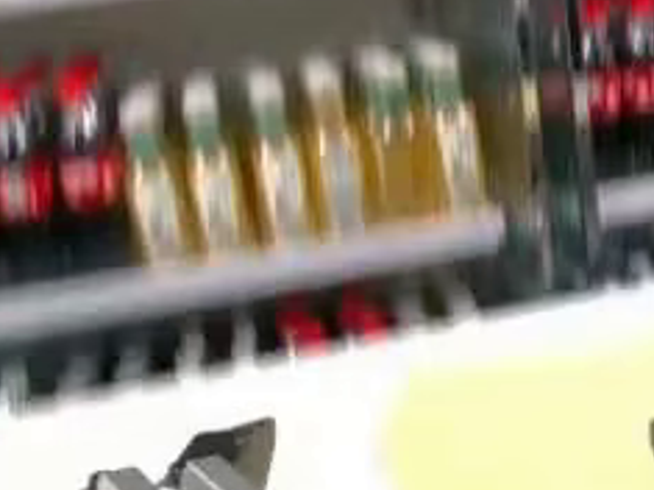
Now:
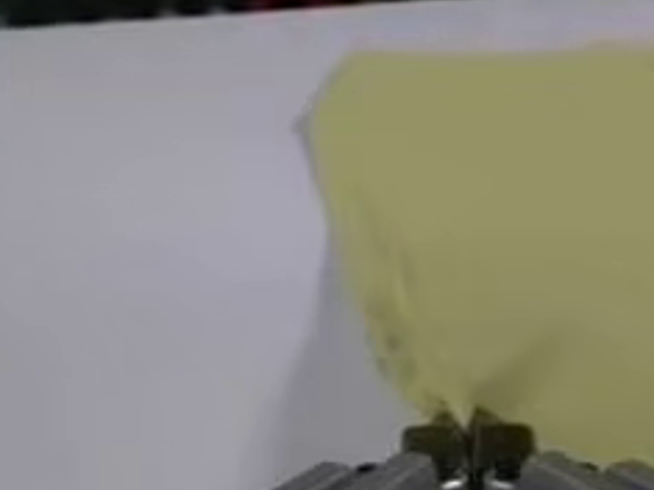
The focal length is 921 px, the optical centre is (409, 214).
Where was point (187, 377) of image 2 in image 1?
out of view
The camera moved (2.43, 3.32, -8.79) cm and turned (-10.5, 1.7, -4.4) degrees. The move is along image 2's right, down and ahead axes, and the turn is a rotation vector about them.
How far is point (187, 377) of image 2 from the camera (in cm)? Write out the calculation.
Same point in image 1: out of view, so can't triangulate
Estimated depth ~ 34.2 cm
